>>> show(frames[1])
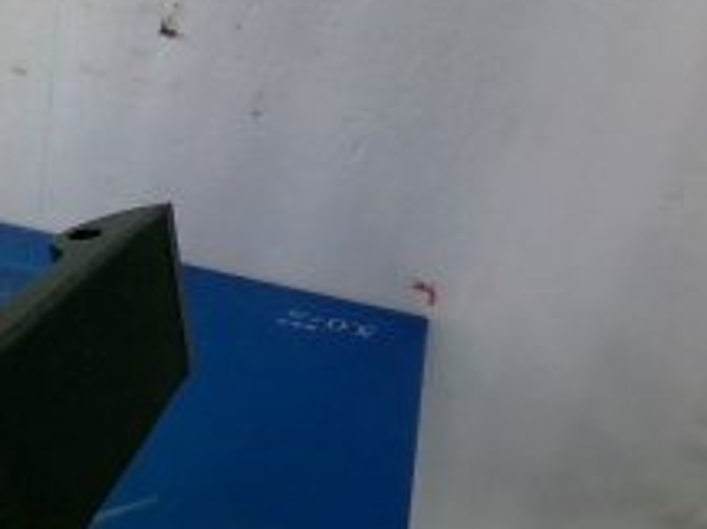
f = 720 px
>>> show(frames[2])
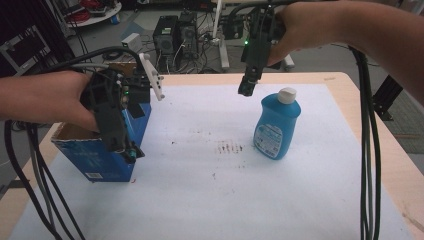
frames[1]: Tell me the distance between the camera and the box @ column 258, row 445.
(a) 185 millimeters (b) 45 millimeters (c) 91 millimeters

a

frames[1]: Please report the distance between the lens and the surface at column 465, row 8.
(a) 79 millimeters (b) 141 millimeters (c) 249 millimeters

c

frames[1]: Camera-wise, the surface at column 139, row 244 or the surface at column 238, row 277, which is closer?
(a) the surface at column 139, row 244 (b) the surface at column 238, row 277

a

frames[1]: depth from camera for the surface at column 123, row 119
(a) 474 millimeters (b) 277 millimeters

b

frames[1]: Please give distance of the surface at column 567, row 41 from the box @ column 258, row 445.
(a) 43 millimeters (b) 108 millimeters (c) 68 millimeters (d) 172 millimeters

d

